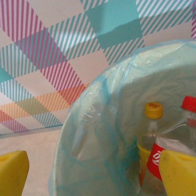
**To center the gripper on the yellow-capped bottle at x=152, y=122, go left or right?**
right

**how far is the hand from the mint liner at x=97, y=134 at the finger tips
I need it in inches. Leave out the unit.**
5.3

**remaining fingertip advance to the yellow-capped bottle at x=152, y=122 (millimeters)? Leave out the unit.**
168

